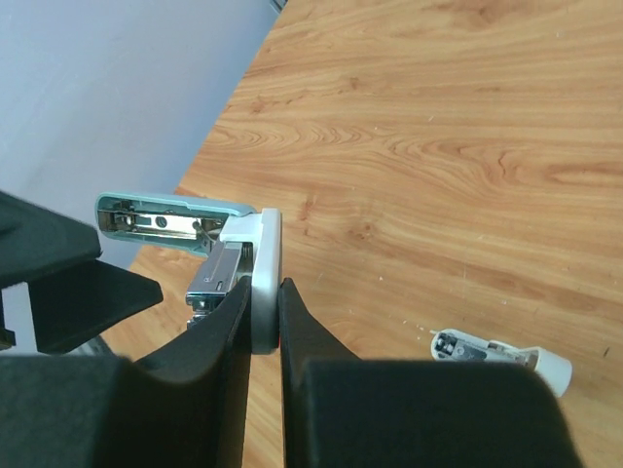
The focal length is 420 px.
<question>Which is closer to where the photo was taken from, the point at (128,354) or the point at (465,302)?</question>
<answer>point at (465,302)</answer>
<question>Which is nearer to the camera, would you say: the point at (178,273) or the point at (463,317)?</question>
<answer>point at (463,317)</answer>
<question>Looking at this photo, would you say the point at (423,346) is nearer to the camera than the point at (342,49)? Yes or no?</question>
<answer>Yes.</answer>
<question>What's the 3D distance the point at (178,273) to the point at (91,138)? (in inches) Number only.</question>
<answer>11</answer>
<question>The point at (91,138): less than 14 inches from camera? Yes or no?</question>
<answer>No.</answer>
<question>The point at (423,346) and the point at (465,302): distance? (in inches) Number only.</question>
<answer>2</answer>
